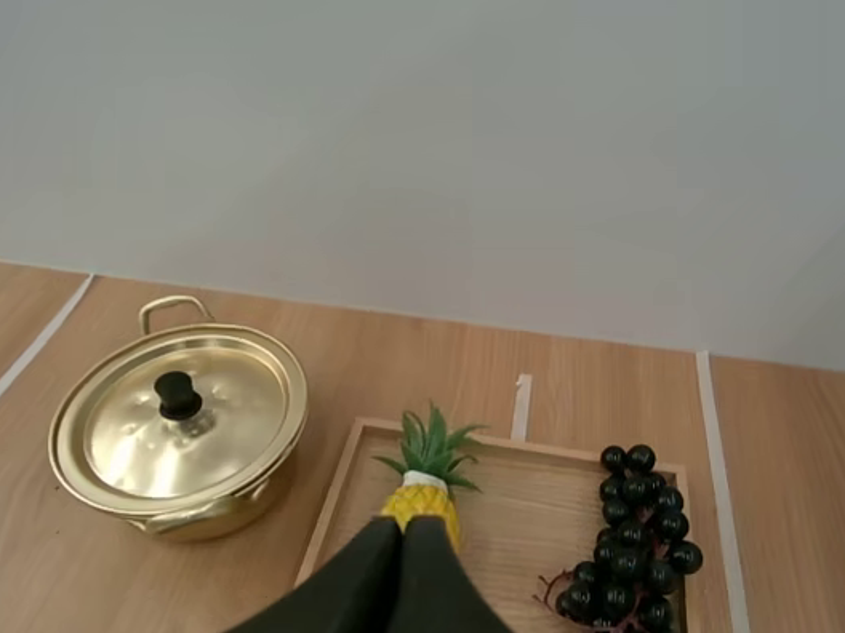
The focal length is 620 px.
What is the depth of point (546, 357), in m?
0.580
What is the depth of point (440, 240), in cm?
54.0
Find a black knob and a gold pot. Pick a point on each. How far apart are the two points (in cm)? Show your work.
Black knob: at (178, 398), depth ≈ 41.1 cm
Gold pot: at (175, 435), depth ≈ 41.2 cm
Difference in the image plane ≈ 2.5 cm
Depth difference = 41.2 - 41.1 = 0.1 cm
Distance = √(difference in the image plane² + depth difference²) = √(2.5² + 0.1²) = 2.5 cm
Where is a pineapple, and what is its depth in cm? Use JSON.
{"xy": [431, 456], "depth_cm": 43.2}
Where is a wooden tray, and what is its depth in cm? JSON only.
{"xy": [533, 520], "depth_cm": 45.7}
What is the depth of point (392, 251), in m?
0.557
